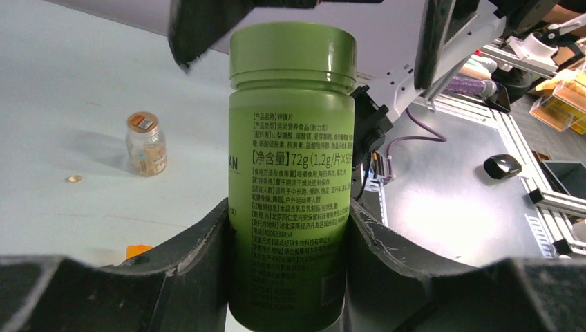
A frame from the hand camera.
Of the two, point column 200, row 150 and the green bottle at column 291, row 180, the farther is point column 200, row 150.
